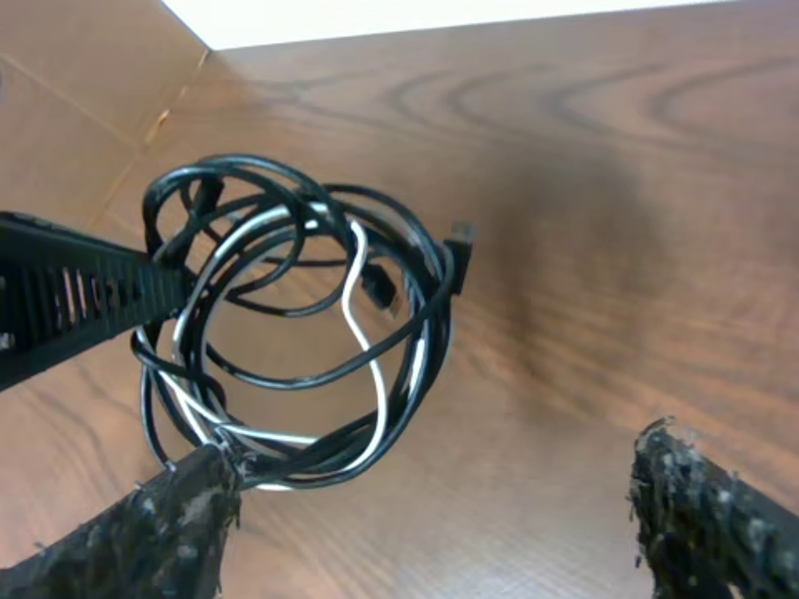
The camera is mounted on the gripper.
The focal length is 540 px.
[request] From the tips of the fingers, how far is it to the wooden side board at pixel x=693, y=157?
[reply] 36.5 centimetres
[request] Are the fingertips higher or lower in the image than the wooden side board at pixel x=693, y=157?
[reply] lower
